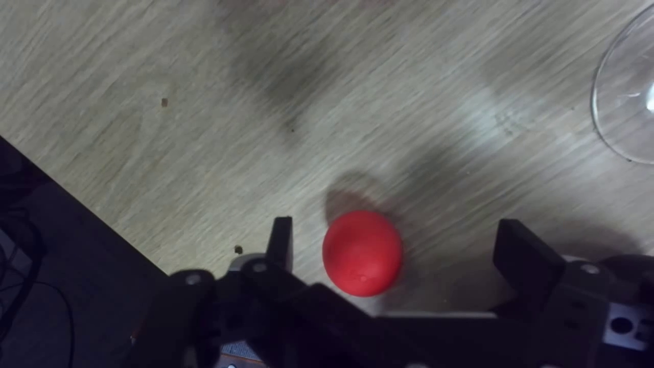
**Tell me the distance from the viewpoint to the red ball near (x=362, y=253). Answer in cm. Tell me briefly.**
The red ball near (x=362, y=253) appears at a camera distance of 16.8 cm.

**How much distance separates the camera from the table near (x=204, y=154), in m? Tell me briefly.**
Along the camera's viewing axis, the table near (x=204, y=154) is 0.194 m out.

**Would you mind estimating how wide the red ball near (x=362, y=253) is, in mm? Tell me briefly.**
In reality, the red ball near (x=362, y=253) is 38 mm wide.

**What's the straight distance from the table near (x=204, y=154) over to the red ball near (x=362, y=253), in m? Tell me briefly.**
The estimated distance from the red ball near (x=362, y=253) to the table near (x=204, y=154) is 0.096 m.

